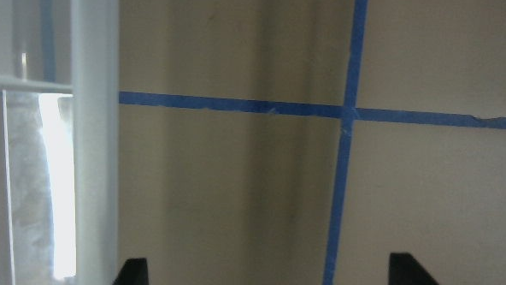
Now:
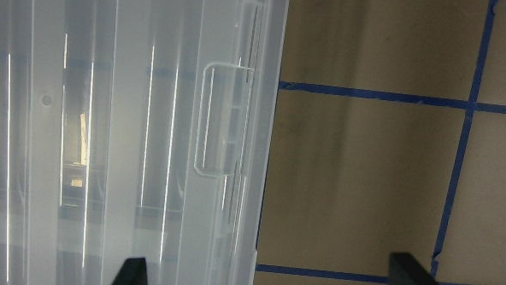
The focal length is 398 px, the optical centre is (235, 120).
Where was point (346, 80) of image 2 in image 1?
[157, 84]
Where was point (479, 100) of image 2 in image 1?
[358, 104]
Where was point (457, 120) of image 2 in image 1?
[330, 135]
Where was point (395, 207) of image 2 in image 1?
[253, 264]
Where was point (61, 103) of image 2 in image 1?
out of view
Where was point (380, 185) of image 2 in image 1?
[228, 234]
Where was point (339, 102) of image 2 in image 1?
[151, 116]
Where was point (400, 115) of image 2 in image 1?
[244, 132]
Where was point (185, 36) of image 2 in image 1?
out of view
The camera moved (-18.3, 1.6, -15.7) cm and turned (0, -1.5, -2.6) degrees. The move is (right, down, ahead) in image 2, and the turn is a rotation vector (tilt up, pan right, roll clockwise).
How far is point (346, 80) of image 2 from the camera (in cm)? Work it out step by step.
In image 1: (157, 84)
Lens distortion: small
Without the rotation = (157, 84) rotated by (0, 1.5, 2.6) degrees = (169, 81)
Disparity in x = 169 − 346 = -177 px
Pixels from centre = 169 − 235 = -66 px
Depth = (focal length × move right − pixels from centre × move ahead) / disparity = (398 × (-18.3) − (-66) × (-15.7)) / (-177) = (-7283.4 − 1036.2) / (-177) = -8319.6 / (-177) = 47.0 cm
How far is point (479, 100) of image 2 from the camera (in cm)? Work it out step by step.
In image 1: (358, 104)
Lens distortion: small
Without the rotation = (358, 104) rotated by (0, 1.5, 2.6) degrees = (370, 110)
Disparity in x = 370 − 479 = -109 px
Pixels from centre = 370 − 235 = 135 px
Depth = (focal length × move right − pixels from centre × move ahead) / disparity = (398 × (-18.3) − 135 × (-15.7)) / (-109) = (-7283.4 − (-2119.5)) / (-109) = -5163.9 / (-109) = 47.4 cm
